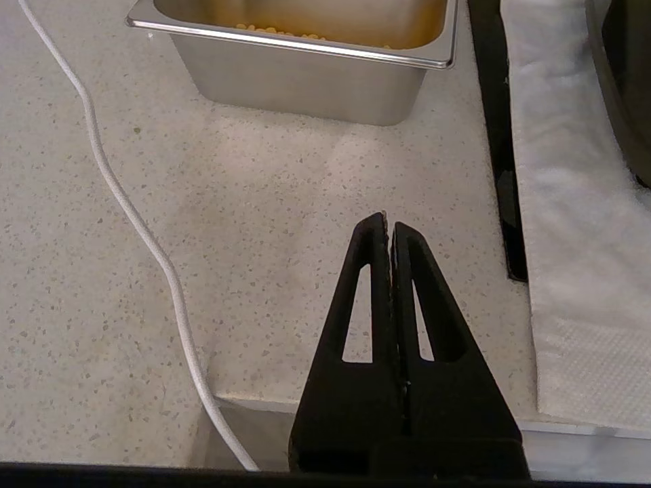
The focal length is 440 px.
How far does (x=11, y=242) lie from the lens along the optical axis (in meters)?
0.331

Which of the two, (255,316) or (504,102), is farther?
(504,102)

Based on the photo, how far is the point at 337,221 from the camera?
0.352m

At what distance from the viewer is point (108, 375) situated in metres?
0.280

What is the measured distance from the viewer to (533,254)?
33.4 cm

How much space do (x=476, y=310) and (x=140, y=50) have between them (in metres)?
0.411

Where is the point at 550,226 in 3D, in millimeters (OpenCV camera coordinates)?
(182, -15, 349)

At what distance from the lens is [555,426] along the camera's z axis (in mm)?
274

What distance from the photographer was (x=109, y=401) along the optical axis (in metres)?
0.272

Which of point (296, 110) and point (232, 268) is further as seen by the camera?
point (296, 110)

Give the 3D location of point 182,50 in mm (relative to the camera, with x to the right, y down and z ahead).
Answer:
(-114, -154, 357)

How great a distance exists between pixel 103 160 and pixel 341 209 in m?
0.177

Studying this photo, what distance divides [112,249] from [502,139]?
348 mm

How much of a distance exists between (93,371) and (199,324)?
0.070 metres

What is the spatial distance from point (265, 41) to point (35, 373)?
27.1cm

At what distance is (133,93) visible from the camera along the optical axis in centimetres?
42.2

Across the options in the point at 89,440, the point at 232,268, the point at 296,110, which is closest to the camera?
the point at 89,440

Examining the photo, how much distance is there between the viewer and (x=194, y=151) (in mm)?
385

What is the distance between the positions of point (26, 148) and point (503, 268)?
1.328 ft

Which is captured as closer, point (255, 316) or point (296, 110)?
point (255, 316)

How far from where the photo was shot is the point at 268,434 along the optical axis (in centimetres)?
27.1

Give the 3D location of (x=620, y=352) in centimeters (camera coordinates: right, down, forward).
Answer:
(20.4, 7.5, 29.4)

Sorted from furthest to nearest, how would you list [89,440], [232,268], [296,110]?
[296,110], [232,268], [89,440]
